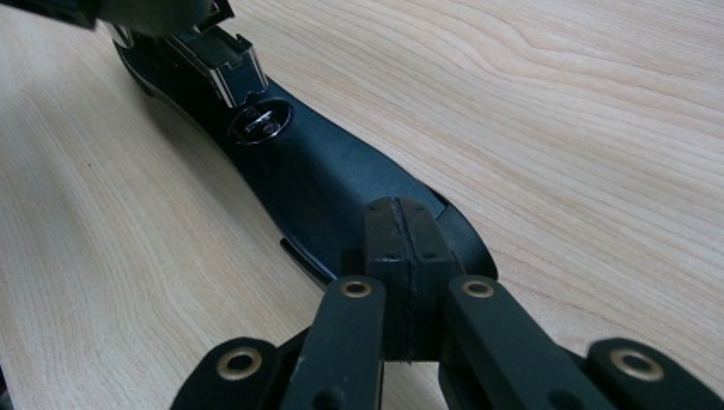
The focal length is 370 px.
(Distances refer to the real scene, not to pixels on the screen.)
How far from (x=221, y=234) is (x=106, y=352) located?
0.174 feet

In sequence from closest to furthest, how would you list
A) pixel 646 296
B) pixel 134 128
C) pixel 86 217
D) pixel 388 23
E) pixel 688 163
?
1. pixel 646 296
2. pixel 688 163
3. pixel 86 217
4. pixel 134 128
5. pixel 388 23

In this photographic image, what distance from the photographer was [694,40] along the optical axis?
0.168 meters

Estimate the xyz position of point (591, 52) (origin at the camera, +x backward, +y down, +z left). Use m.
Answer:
(-0.173, -0.072, -0.109)

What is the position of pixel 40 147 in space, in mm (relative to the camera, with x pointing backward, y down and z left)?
(-187, -30, 163)

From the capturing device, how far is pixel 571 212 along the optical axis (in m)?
0.129

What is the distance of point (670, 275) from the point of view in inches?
4.43

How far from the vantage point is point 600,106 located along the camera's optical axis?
0.504 feet

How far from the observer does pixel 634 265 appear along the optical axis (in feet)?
0.379

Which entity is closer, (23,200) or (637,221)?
(637,221)

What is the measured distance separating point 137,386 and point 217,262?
1.78 inches

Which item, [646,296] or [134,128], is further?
[134,128]

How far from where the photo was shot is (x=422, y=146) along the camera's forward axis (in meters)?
0.154

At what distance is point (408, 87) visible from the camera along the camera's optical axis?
0.175 m

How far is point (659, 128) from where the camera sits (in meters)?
0.143

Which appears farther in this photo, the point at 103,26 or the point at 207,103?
the point at 103,26

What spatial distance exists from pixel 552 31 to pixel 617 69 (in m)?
0.038

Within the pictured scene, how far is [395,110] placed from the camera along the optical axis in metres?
0.169

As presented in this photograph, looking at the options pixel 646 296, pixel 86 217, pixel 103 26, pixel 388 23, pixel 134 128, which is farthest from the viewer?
pixel 103 26

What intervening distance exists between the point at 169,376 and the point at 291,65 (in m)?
0.154

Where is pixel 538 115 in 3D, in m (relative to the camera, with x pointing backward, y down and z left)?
(-0.155, -0.038, -0.075)

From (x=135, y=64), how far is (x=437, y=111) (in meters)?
0.156

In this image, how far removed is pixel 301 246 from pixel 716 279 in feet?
0.415
